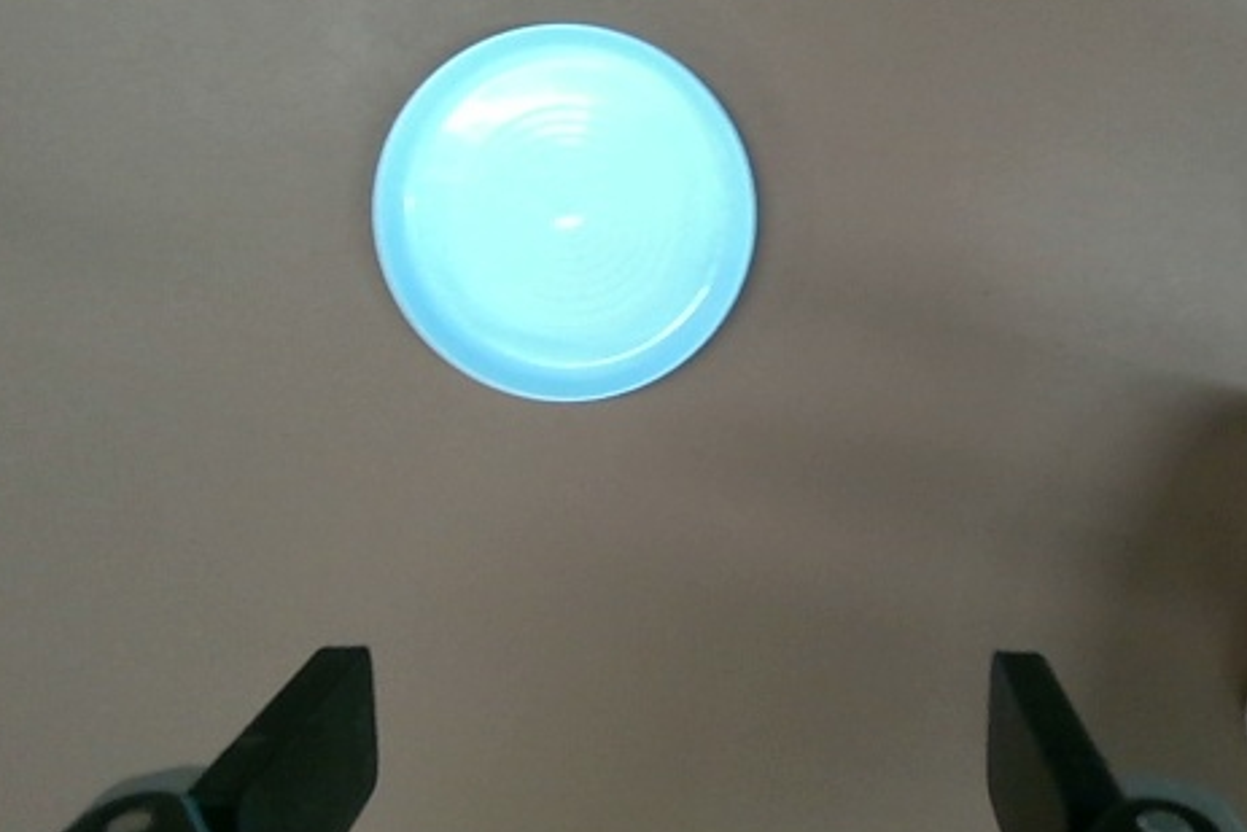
Q1. How much is the width of the light blue plate at pixel (x=561, y=189)?
Options: 19 cm | 37 cm | 9 cm
A1. 19 cm

